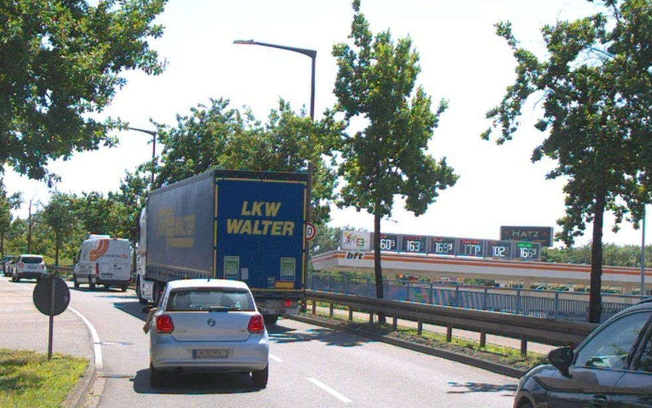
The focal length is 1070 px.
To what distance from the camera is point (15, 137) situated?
46.3 ft

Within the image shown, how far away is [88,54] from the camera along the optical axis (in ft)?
50.8

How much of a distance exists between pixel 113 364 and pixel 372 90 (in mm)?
13231

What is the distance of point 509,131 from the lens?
18097mm

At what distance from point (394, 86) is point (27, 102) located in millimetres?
14346

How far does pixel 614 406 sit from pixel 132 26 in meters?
11.0

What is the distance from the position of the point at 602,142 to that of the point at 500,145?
6.19ft

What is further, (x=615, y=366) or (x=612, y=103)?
(x=612, y=103)

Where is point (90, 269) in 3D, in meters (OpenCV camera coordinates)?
(-12.53, 3.34, 56.21)

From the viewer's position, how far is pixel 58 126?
1497cm

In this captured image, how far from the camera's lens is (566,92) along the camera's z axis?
707 inches

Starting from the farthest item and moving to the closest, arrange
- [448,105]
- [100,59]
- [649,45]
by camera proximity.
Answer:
[448,105], [649,45], [100,59]

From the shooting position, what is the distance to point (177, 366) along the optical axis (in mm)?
13975

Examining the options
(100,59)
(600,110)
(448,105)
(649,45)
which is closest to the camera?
(100,59)

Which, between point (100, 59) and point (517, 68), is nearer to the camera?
point (100, 59)

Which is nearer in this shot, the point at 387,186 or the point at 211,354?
the point at 211,354

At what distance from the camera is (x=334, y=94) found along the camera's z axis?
27.8 meters

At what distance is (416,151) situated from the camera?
28224mm

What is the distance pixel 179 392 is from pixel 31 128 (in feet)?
16.4

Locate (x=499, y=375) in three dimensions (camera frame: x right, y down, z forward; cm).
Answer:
(273, 258, 1678)

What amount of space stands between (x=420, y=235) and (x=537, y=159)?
44150 millimetres

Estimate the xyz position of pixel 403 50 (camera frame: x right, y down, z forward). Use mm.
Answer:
(1945, -3688, 27413)

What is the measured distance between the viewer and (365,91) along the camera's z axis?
2909 cm
